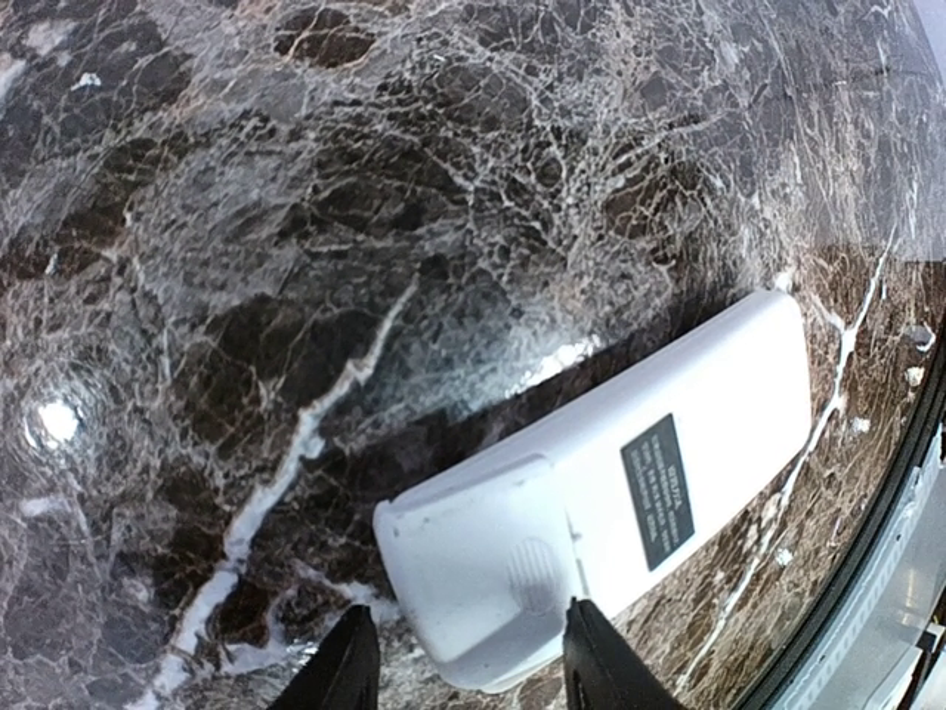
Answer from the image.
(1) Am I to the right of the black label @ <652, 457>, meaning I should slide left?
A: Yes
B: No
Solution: B
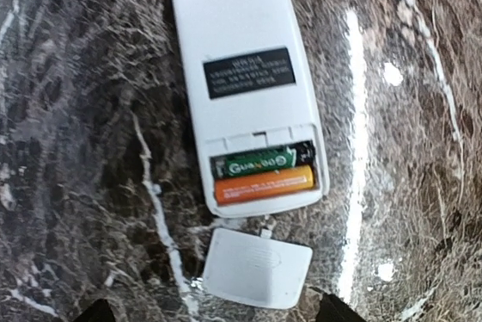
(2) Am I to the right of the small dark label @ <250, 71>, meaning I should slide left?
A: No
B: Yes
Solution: A
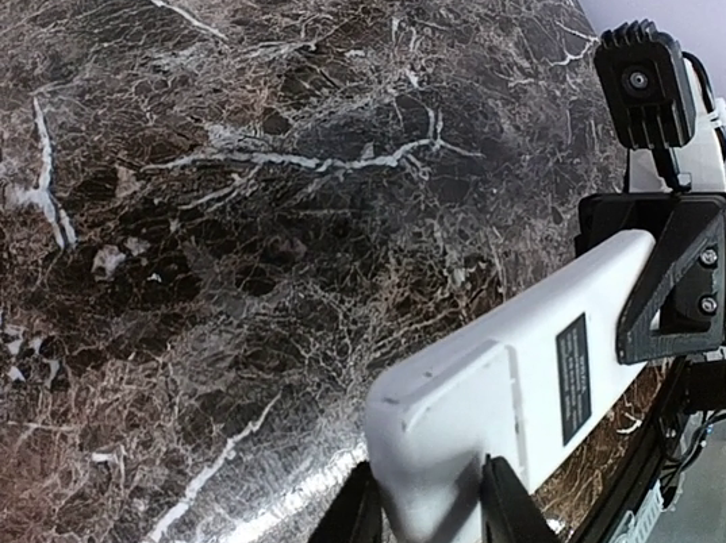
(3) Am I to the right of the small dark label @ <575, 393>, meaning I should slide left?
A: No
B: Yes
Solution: A
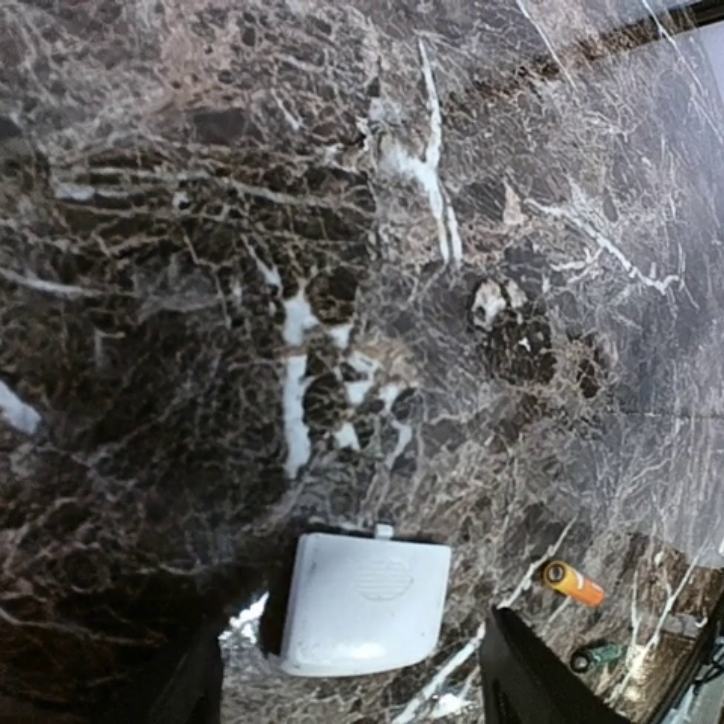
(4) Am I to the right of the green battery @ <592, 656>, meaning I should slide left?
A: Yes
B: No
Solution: B
